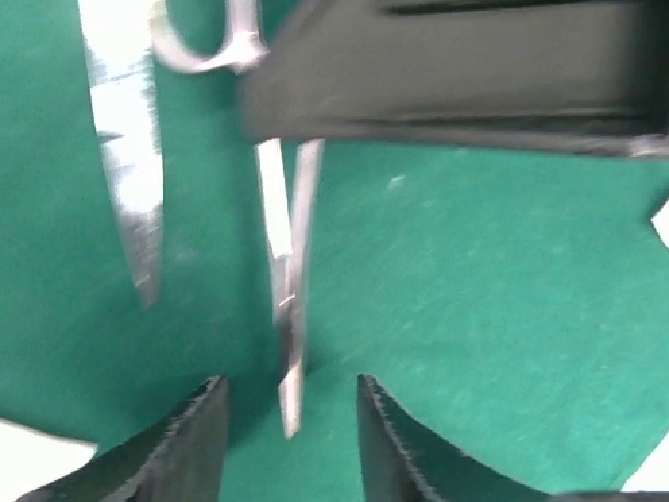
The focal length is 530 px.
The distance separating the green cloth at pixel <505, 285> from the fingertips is 8.6 centimetres.
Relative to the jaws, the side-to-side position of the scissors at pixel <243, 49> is 1.0 centimetres left.
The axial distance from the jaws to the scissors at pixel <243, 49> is 4.6 centimetres.
